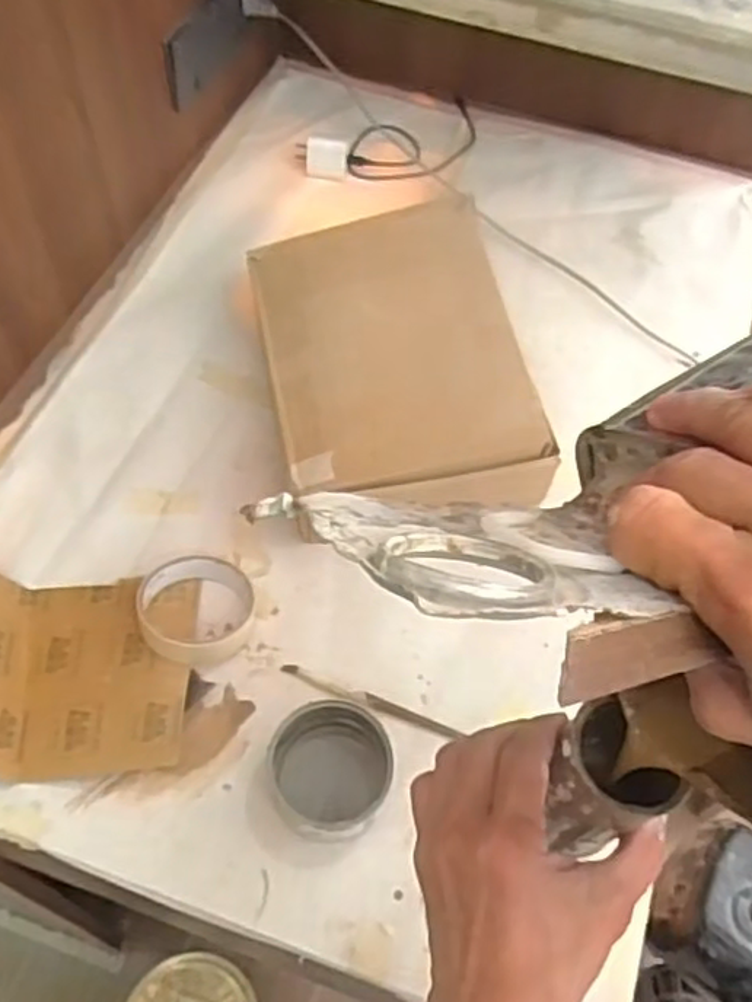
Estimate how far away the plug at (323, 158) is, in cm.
96.5
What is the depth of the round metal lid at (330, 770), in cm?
60.0
